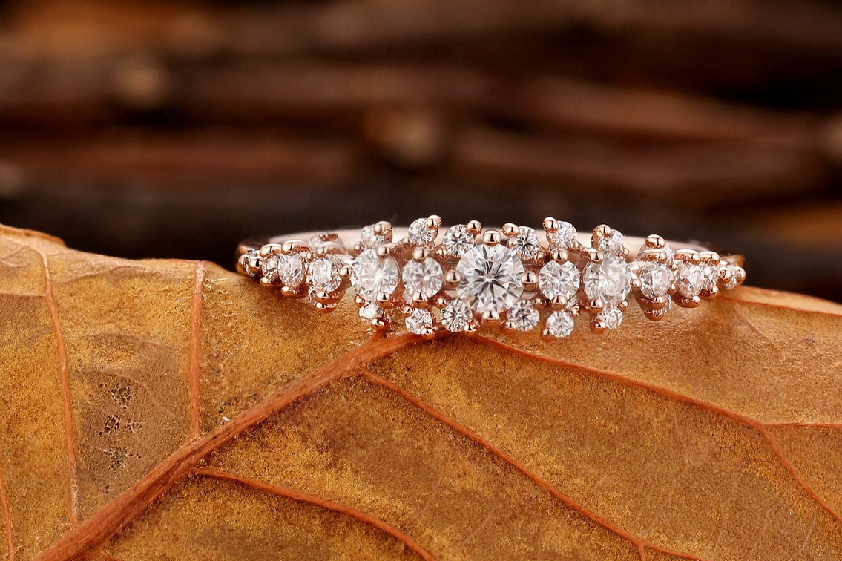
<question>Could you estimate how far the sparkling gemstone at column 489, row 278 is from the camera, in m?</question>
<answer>0.057 m</answer>
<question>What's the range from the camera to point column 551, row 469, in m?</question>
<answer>0.054 m</answer>
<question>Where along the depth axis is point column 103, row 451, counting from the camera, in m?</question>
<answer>0.054 m</answer>
